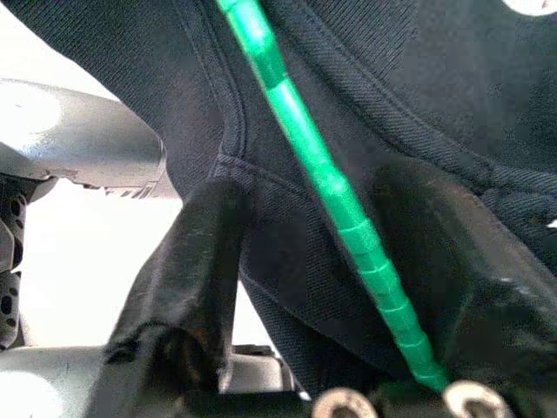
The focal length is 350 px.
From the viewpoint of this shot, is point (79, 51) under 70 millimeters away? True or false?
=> False
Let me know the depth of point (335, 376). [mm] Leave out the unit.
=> 98
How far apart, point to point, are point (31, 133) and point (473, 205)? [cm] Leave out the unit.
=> 26.6
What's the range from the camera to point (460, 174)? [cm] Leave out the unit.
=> 10.3
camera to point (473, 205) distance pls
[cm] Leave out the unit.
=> 6.6
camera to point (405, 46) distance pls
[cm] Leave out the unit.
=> 10.1
